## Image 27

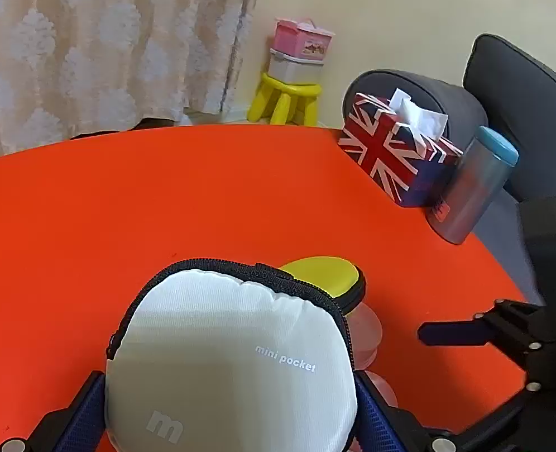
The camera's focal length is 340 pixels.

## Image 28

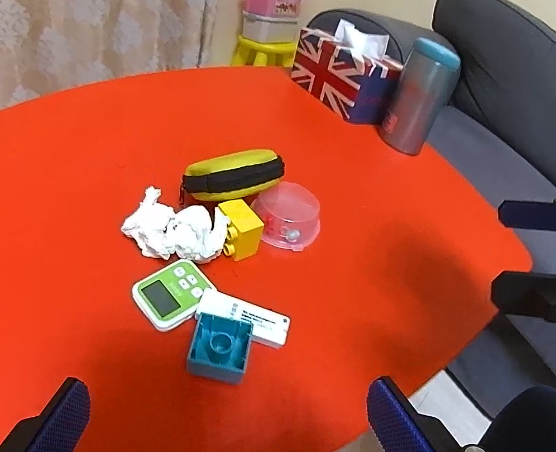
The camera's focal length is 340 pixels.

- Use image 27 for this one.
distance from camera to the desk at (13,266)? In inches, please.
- 8.7 inches
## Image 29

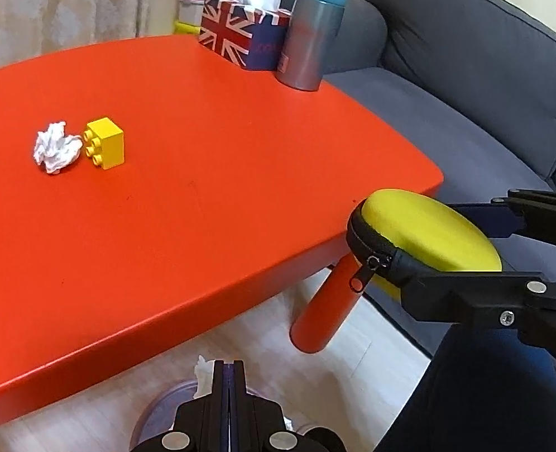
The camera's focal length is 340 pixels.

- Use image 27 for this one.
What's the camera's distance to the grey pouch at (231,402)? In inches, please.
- 3.6 inches
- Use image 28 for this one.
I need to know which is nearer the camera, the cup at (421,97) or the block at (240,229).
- The block
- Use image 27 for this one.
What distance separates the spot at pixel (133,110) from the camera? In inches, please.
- 43.5 inches
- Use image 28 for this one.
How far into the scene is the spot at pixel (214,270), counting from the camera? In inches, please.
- 9.4 inches
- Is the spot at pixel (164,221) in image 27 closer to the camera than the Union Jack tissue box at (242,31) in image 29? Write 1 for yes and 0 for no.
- 1
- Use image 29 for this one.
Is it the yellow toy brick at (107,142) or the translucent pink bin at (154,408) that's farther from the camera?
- The translucent pink bin
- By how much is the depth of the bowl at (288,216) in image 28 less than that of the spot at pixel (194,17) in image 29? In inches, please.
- 42.8 inches
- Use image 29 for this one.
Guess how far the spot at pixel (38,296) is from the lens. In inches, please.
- 6.4 inches
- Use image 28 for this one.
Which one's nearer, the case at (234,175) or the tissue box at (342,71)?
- The case
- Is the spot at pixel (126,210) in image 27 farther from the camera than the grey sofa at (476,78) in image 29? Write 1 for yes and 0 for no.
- 0
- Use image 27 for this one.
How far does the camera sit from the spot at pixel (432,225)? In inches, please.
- 17.6 inches
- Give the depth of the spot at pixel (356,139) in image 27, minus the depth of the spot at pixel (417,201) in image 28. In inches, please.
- 5.8 inches
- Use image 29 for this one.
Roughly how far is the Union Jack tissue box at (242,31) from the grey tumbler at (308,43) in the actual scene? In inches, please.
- 4.1 inches
